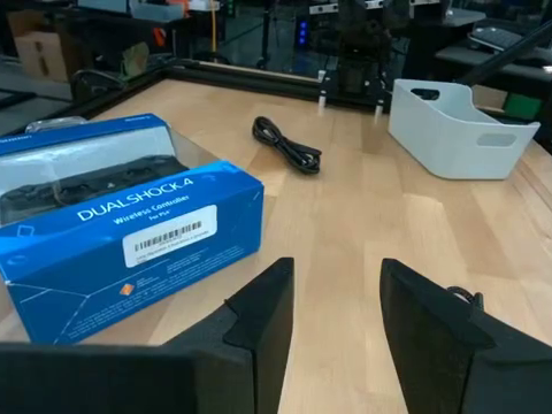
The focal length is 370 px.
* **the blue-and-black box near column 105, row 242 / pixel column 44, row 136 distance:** 16.4 cm
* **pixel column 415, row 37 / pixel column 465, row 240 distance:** 85.4 cm
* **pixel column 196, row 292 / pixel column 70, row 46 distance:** 359.5 cm
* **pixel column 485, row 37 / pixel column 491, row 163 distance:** 81.7 cm
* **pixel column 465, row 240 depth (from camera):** 36.7 cm
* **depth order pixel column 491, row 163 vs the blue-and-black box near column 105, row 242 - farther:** pixel column 491, row 163
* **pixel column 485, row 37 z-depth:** 106.3 cm
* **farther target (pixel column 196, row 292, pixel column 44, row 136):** pixel column 44, row 136
